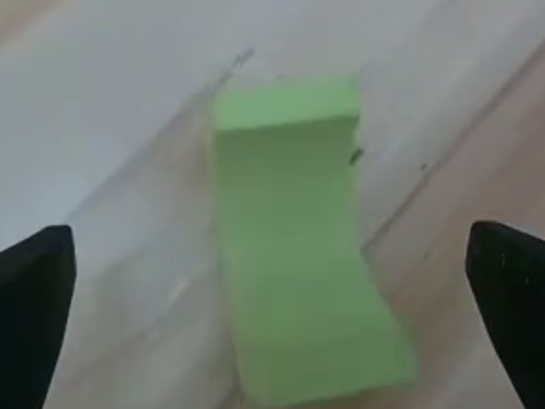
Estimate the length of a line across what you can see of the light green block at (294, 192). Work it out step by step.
Physical size ~ 6.1 cm
Endpoints: (274, 79), (332, 398)
Apparent size = sqrt((332 - 274)**2 + (398 - 79)**2) = 324 px
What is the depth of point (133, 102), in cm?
15.0
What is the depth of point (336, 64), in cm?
15.5
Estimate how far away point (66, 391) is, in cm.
13.2
